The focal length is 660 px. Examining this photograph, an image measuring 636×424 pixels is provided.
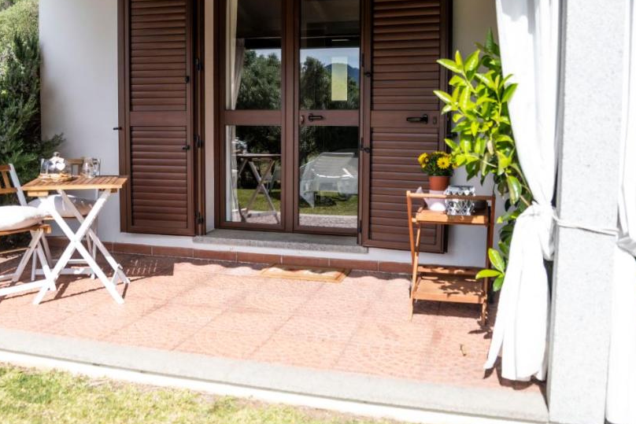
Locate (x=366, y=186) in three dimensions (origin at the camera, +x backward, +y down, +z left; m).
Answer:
(-5.38, -0.21, -0.38)

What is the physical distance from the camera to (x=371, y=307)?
14.7 ft

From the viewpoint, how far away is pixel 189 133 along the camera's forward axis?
577cm

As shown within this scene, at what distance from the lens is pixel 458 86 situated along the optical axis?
11.4 feet

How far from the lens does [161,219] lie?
19.4 ft

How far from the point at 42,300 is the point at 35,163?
2.00 meters

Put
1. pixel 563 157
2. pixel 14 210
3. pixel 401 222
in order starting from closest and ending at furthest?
pixel 563 157 < pixel 14 210 < pixel 401 222

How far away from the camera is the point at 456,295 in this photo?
4205 mm

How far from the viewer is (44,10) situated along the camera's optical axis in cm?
611

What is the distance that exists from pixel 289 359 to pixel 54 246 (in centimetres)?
351

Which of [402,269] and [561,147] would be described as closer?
[561,147]

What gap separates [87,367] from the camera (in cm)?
343

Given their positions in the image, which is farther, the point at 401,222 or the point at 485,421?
the point at 401,222

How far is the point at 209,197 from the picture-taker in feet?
20.3

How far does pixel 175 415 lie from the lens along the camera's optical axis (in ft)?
9.73

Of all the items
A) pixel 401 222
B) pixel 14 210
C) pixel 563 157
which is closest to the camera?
pixel 563 157

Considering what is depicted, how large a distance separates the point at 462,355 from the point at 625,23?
183 cm

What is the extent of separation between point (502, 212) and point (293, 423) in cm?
288

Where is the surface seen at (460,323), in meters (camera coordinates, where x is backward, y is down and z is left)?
(-4.19, 0.68, -0.86)

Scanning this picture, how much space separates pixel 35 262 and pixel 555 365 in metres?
3.87

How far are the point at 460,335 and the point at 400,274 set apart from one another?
4.67 ft

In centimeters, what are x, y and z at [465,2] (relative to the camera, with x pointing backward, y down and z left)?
(-508, -161, -113)
